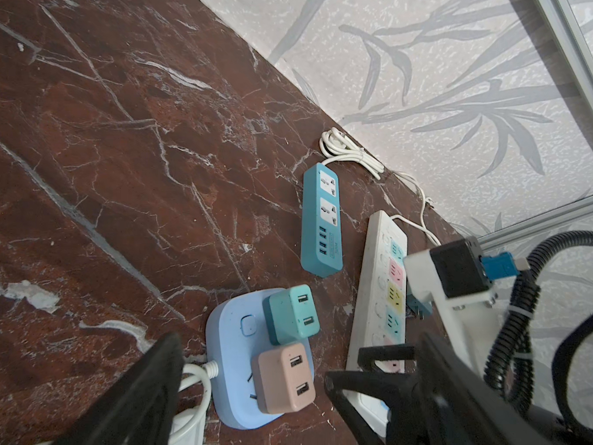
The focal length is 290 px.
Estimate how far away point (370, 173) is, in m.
0.643
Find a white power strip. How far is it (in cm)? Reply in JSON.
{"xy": [380, 302], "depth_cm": 41.6}
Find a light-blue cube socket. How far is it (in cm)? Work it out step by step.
Pixel: (290, 313)
Edge pixels: (266, 321), (315, 309)
Apparent size = √((315 − 266)² + (321 − 309)²) = 50 px
True size ≈ 4.9 cm
Depth = focal length × true size / apparent size = 290 × 4.9 / 50 = 28.4 cm
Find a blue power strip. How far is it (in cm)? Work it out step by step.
Pixel: (319, 212)
Edge pixels: (317, 163), (322, 277)
Apparent size = √((322 − 317)² + (277 − 163)²) = 114 px
True size ≈ 16.1 cm
Depth = focal length × true size / apparent size = 290 × 16.1 / 114 = 41.0 cm
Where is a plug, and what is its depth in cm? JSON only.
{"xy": [284, 389], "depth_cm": 22.2}
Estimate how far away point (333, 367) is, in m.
0.350
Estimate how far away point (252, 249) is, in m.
0.346
